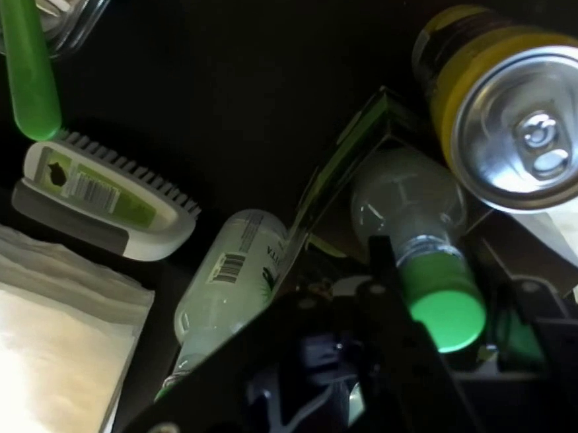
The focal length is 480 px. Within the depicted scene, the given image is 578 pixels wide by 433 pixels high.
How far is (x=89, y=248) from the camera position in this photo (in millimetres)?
328

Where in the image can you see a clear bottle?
(407,202)

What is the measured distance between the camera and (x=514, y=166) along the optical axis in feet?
0.497

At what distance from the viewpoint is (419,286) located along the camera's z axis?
0.452 feet

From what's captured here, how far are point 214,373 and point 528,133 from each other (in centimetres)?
11.7

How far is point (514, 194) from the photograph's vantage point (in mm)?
156

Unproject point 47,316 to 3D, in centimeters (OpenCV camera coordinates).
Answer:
(-13.7, 5.7, 29.5)

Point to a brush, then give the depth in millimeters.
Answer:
[111, 199], 307 millimeters

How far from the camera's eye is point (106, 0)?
0.227 metres

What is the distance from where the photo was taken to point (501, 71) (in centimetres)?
14.2

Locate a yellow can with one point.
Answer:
(540, 127)

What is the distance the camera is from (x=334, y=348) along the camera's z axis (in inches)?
4.67

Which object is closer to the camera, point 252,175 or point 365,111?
point 365,111

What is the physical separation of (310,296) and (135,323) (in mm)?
209

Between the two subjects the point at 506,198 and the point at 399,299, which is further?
the point at 506,198

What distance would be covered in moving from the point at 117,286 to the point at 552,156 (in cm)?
26.7

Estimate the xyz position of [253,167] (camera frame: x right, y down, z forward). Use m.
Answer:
(-0.022, -0.032, 0.323)

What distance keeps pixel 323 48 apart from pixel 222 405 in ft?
0.771

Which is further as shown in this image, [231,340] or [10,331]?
[10,331]

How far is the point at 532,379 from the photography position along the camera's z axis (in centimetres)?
9.2
